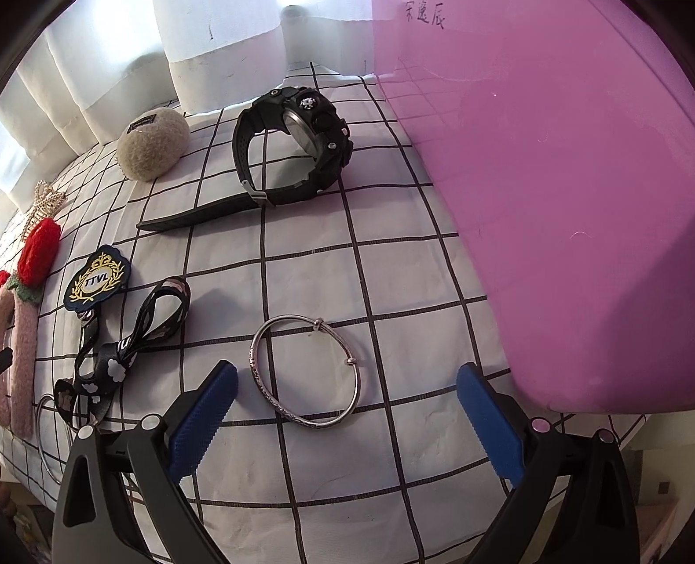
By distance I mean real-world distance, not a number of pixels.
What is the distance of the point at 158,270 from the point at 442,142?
17.4 cm

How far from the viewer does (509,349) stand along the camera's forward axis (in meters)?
0.109

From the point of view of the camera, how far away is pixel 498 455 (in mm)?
62

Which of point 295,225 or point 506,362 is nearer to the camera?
point 506,362

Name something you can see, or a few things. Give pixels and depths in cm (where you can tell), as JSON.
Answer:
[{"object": "beige fuzzy pouch", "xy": [151, 142], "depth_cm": 13.8}, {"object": "pink box", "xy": [544, 195], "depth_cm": 6.4}, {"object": "black patterned lanyard", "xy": [126, 344], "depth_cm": 9.9}, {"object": "white curtain", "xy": [224, 55]}, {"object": "silver bangle", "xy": [263, 379]}, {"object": "black watch", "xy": [302, 146]}]

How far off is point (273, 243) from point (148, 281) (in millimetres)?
81

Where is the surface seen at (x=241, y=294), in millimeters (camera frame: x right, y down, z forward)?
(-52, 6, 126)

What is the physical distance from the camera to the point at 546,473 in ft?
0.132

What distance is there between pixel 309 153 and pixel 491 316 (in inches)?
5.50

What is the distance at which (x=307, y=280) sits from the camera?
0.424 feet

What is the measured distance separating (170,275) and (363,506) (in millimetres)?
153

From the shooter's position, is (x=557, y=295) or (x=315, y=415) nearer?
(x=557, y=295)

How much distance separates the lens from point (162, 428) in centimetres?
5.9

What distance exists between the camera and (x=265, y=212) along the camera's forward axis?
0.482ft

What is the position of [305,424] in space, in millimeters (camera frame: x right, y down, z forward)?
(-17, 59, 100)

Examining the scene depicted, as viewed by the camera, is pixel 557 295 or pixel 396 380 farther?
pixel 396 380

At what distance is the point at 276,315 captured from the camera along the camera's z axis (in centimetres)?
12.2

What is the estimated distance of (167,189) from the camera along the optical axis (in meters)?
0.160
